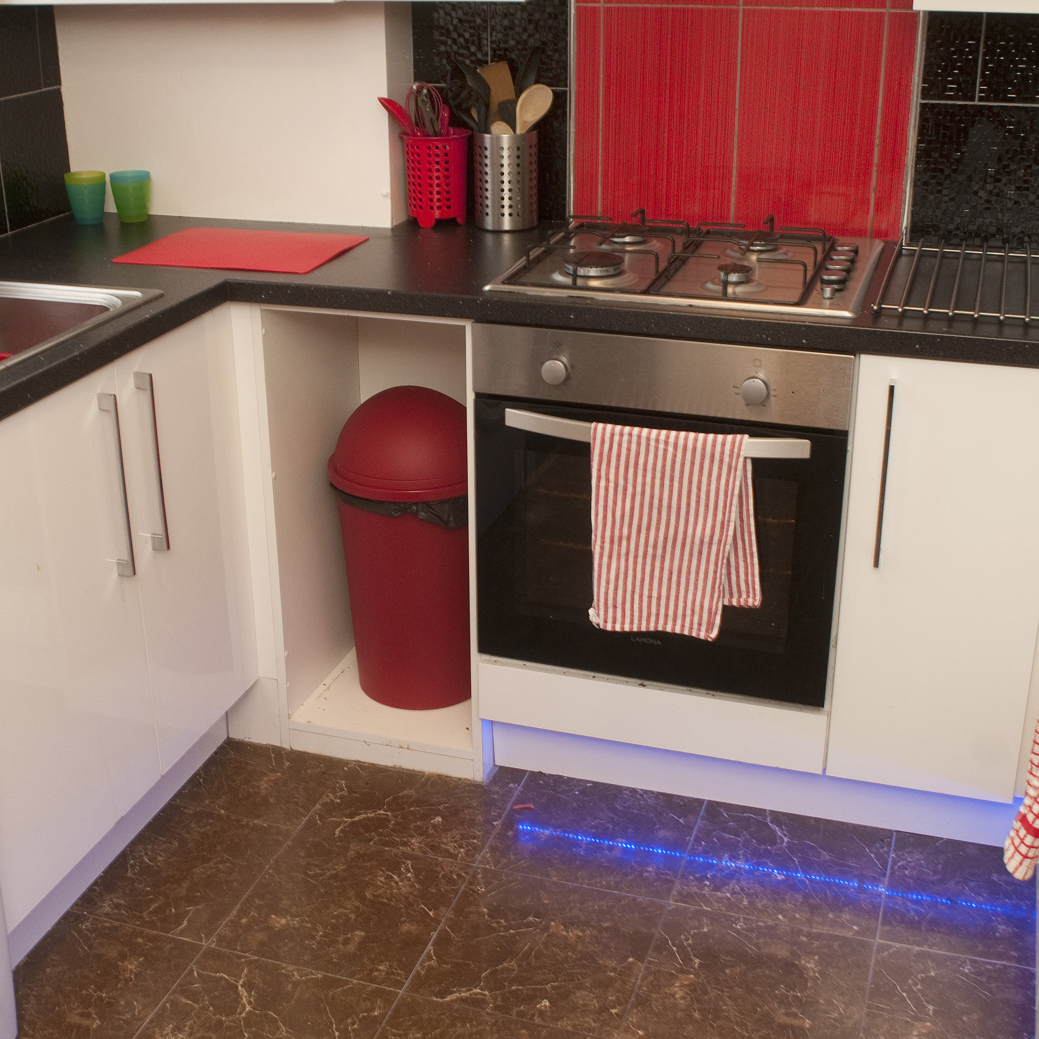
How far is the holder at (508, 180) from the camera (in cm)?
285.0
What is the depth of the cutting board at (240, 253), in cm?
267.5
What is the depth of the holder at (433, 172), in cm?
289.8
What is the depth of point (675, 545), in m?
2.295
